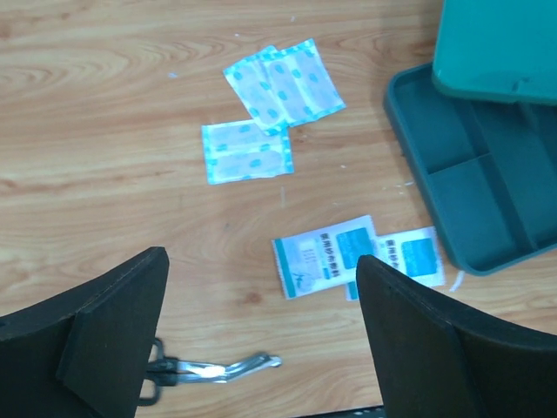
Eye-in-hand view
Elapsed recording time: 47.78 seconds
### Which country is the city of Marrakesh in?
Marrakesh is in Morocco.

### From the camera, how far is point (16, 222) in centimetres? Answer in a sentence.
Point (16, 222) sits about 36.1 centimeters away.

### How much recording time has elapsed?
The elapsed recording time is 47.78 seconds.

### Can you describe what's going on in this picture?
A gripper with two dark jaws is held over a wooden surface scattered with several small flat packets, some of them spotted and some printed with labels. A metal tool with dark handles lies near the bottom. An open container with compartments sits on the right.

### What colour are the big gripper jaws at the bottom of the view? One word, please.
Black

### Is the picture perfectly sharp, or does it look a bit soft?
A bit soft and blurry

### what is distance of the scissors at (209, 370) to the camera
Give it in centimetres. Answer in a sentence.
It's about 35.2 centimeters away.

